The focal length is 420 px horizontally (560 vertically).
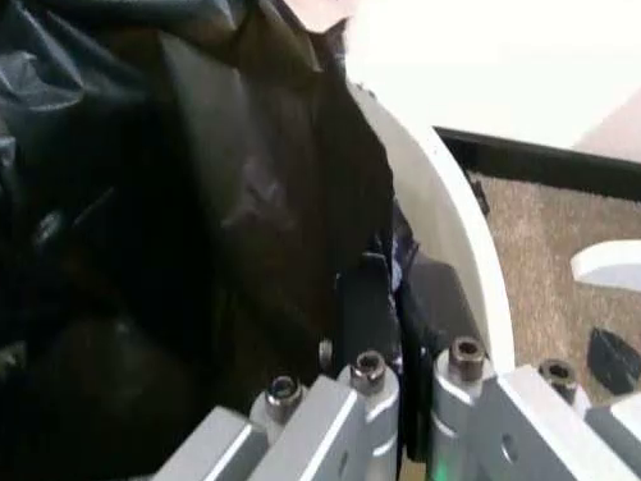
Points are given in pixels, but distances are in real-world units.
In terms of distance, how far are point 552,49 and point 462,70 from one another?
4.02 inches

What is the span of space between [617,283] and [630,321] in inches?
1.61

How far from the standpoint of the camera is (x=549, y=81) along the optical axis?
0.504 metres

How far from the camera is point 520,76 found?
0.504 meters

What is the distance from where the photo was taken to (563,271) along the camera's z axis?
21.67 inches

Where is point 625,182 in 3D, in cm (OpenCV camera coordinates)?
(45.1, -6.5, 58.8)

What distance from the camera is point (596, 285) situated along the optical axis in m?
0.544

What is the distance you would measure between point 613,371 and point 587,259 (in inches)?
4.43

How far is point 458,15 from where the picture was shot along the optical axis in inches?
18.20

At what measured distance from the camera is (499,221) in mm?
579

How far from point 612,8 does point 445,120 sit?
208 millimetres

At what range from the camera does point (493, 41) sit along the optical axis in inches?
18.86

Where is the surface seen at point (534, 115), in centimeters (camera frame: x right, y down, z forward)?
(28.6, -12.5, 54.1)

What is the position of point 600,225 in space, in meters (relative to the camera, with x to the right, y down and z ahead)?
(0.412, -0.016, 0.586)

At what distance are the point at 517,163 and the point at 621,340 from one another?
0.732 ft

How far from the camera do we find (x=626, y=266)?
1.701 feet

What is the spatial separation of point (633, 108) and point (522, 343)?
0.883 ft

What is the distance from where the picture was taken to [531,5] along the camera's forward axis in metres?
0.439
